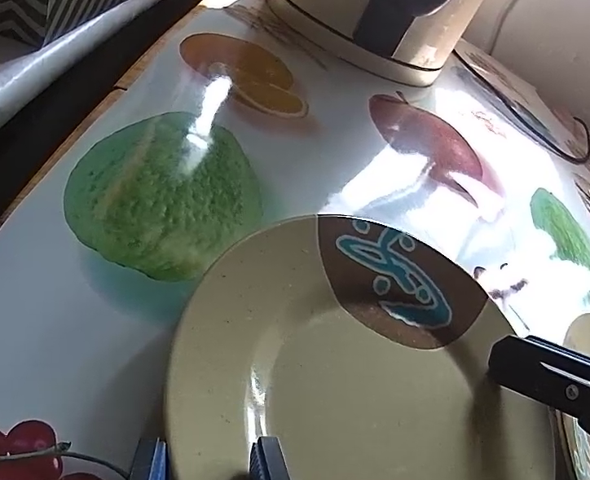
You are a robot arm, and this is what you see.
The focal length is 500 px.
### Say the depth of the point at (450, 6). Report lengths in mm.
306 mm.

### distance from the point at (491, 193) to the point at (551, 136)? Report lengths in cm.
21.7 cm.

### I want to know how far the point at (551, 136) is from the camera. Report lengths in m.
0.450 m.

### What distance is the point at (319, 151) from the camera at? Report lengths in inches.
9.6 in.

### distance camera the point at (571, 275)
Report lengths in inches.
11.4 in.

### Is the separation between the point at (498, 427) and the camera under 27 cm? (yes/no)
Yes.

